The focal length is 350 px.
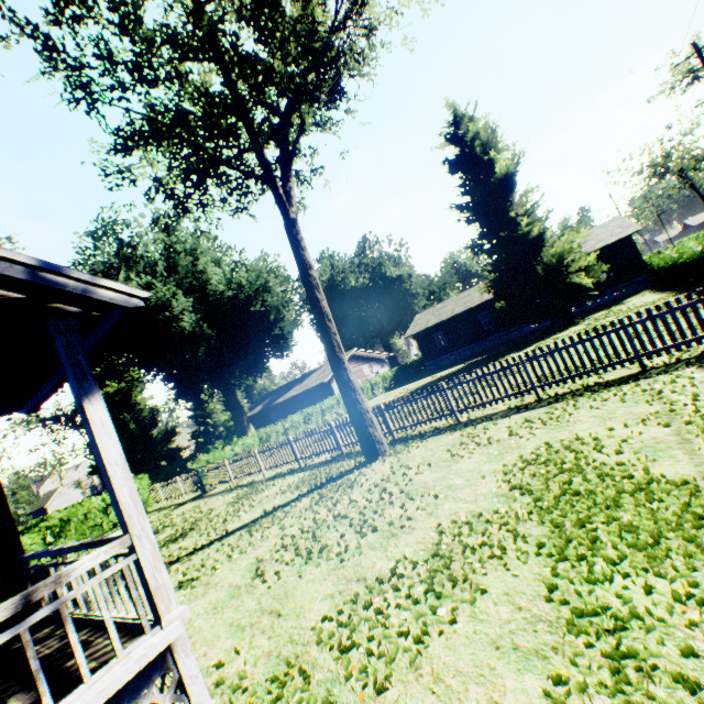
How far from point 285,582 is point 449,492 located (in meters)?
3.22

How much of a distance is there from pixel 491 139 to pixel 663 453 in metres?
30.9

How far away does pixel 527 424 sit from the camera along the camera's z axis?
27.0 feet

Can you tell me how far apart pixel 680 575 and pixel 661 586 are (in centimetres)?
18

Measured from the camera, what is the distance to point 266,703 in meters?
3.51

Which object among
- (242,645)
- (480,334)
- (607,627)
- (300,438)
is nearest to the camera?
(607,627)

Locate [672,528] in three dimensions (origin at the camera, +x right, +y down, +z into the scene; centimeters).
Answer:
(315, 173, 346)

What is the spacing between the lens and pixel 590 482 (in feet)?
15.9

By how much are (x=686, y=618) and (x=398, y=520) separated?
414cm

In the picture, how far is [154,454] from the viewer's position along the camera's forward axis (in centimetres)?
4997

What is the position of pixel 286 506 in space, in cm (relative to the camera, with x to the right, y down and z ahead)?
(-189, 446, 1016)

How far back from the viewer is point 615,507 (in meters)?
4.09

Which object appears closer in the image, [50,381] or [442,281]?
[50,381]

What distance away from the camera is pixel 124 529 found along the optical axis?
3682 millimetres

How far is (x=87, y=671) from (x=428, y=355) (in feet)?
120

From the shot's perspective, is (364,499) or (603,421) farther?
(364,499)

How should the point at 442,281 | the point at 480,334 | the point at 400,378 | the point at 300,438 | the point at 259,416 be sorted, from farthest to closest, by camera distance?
the point at 442,281, the point at 259,416, the point at 400,378, the point at 480,334, the point at 300,438

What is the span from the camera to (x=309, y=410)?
2709cm

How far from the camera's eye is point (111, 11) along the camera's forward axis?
789cm

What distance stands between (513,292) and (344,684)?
28.4 metres

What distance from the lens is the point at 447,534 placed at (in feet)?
16.9

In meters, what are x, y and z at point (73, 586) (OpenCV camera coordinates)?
(-3.98, 3.35, 5.02)

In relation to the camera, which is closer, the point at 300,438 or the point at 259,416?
the point at 300,438
